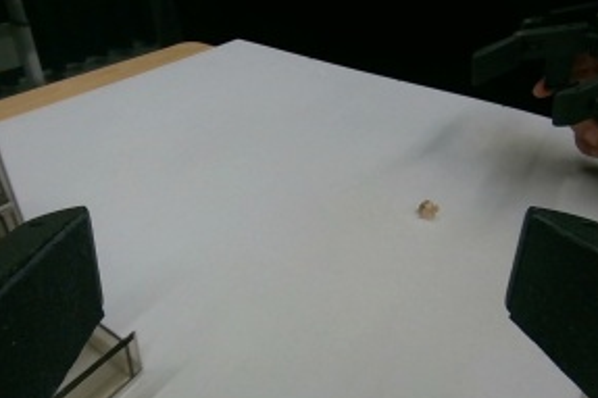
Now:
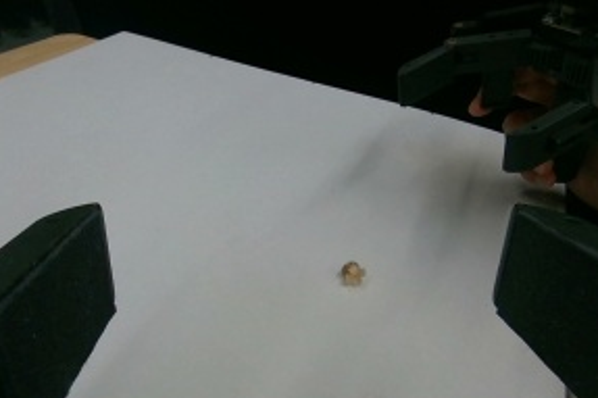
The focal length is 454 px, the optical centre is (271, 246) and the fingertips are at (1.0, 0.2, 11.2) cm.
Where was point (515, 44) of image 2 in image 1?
[574, 34]
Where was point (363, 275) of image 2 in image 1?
[437, 211]
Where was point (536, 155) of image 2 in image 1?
[578, 110]
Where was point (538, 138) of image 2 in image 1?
[580, 97]
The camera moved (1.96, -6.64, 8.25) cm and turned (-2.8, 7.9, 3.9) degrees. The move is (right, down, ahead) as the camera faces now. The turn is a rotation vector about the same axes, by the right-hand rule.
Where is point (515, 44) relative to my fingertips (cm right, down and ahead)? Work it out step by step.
In image 1: (574, 34)
Lens distortion: small
Corrected for the turn = (574, 34) rotated by (2.8, -7.9, -3.9) degrees = (482, 6)
Parallax in y = 6 - 44 = -38 px
Pixels from centre = 6 - 246 = -240 px
Depth = (focal length * move down - pixels from centre * move ahead) / parallax = (454 * (-6.64) - (-240) * 8.25) / (-38) = (-3014.56 - (-1980)) / (-38) = -1034.56 / (-38) = 27.2 cm
Right of the camera ≈ 14.9 cm
Down from the camera ≈ -12.2 cm
Offset = (right, down, depth) - fingertips = (14.9, -12.2, 27.2) - (1.0, 0.2, 11.2) = (13.9, -12.4, 16.0) cm
Is that point where the fingertips would close? no
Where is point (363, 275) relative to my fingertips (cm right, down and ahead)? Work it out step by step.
In image 1: (437, 211)
Lens distortion: small
Corrected for the turn = (437, 211) rotated by (2.8, -7.9, -3.9) degrees = (366, 182)
Parallax in y = 182 - 275 = -93 px
Pixels from centre = 182 - 246 = -64 px
Depth = (focal length * move down - pixels from centre * move ahead) / parallax = (454 * (-6.64) - (-64) * 8.25) / (-93) = (-3014.56 - (-528)) / (-93) = -2486.56 / (-93) = 26.7 cm
Right of the camera = (x - centre x) * depth / focal length = (363 - 271) * 26.7 / 454 = 5.4 cm
Down from the camera = (y - centre y) * depth / focal length = (275 - 246) * 26.7 / 454 = 1.7 cm
Offset = (right, down, depth) - fingertips = (5.4, 1.7, 26.7) - (1.0, 0.2, 11.2) = (4.4, 1.5, 15.5) cm
Is that point where the fingertips would close? no
